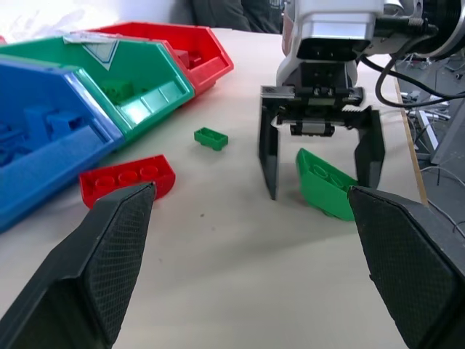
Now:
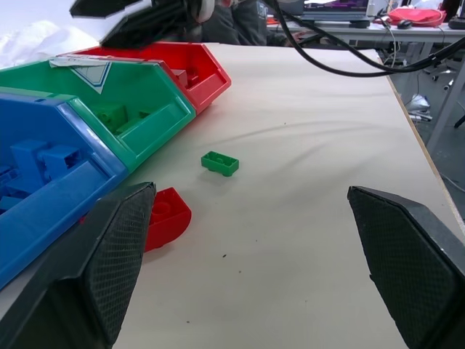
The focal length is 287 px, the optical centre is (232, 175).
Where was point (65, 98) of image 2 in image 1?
[72, 69]
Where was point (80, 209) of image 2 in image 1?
[79, 166]
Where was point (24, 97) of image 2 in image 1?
[36, 66]
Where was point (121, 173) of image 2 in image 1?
[118, 139]
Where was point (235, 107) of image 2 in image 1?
[236, 90]
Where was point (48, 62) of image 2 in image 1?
[62, 38]
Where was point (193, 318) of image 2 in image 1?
[166, 260]
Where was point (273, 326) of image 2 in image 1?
[233, 272]
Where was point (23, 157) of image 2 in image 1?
[34, 119]
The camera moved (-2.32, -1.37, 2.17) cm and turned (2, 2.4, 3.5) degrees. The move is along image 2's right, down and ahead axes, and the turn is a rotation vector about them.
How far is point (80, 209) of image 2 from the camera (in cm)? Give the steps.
Match in image 1: (79, 166)
Lens distortion: small
Corrected for the turn = (79, 166) rotated by (-2, -2.4, -3.5) degrees = (63, 186)
Shift in y = 186 - 209 = -23 px
Pixels from centre = 186 - 175 = 11 px
Depth = (focal length · move down - pixels from centre · move ahead) / shift = (287 · (-1.37) - 11 · 2.17) / (-23) = (-393.19 - 23.87) / (-23) = -417.06 / (-23) = 18.1 cm
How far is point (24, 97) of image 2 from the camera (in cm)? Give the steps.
Match in image 1: (36, 66)
Lens distortion: small
Corrected for the turn = (36, 66) rotated by (-2, -2.4, -3.5) degrees = (14, 87)
Shift in x = 14 - 24 = -10 px
Pixels from centre = 14 - 232 = -218 px
Depth = (focal length · move right - pixels from centre · move ahead) / shift = (287 · (-2.32) - (-218) · 2.17) / (-10) = (-665.84 - (-473.06)) / (-10) = -192.78 / (-10) = 19.3 cm
